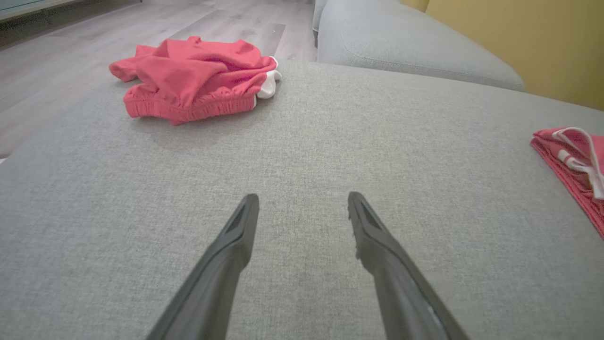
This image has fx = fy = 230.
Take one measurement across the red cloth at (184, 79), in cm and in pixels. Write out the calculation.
True size ≈ 17.9 cm
Edge pixels: (128, 91), (275, 61)
Size in pixels = √((275 - 128)² + (91 - 61)²) = 150 px
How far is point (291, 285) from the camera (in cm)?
14.2
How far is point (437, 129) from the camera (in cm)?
25.8
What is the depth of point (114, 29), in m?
1.59
